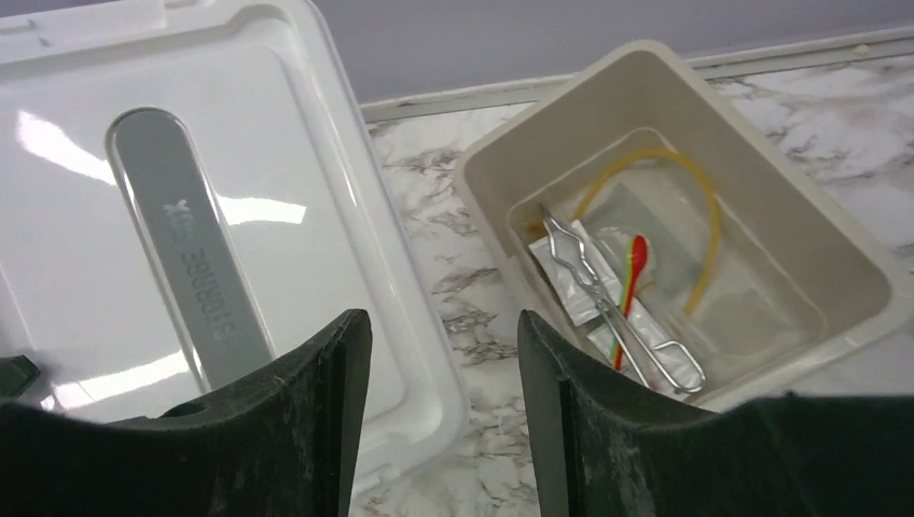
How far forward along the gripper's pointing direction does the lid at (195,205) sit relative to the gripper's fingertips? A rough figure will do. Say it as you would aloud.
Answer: Nine centimetres.
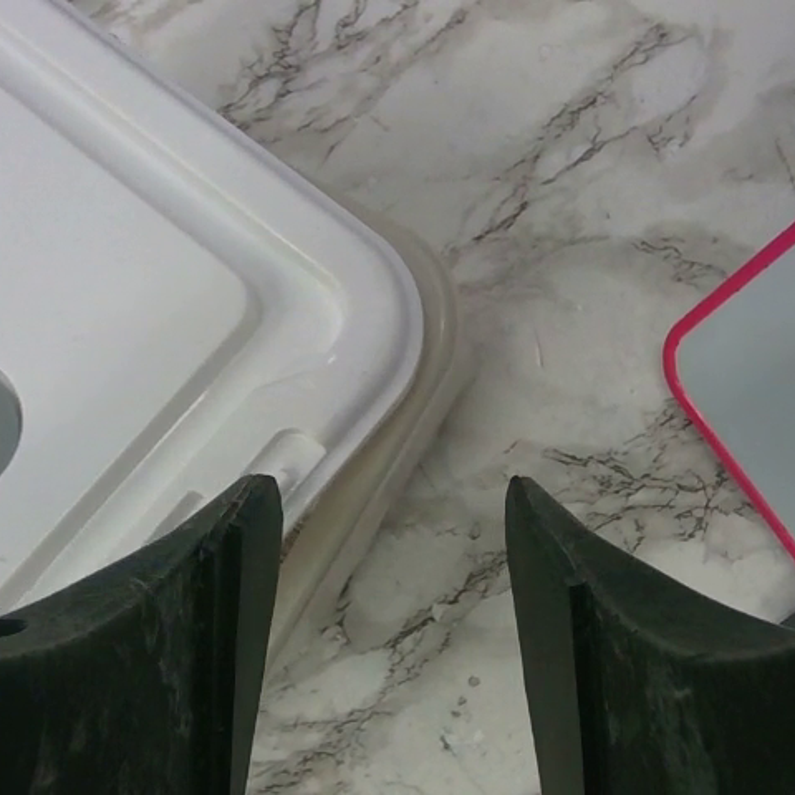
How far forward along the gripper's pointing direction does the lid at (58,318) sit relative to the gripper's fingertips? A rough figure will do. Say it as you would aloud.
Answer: Five centimetres.
